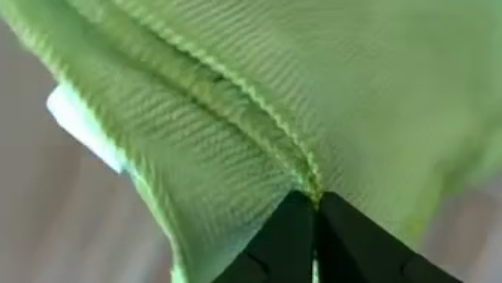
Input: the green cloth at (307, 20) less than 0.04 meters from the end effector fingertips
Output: No
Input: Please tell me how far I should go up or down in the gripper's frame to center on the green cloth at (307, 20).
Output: Up: 0.038 meters
